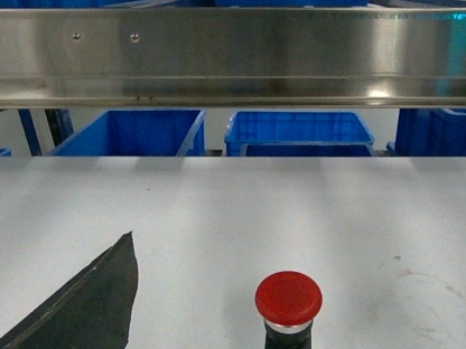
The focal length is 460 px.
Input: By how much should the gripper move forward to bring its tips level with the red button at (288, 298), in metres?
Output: Estimated 0.108 metres.
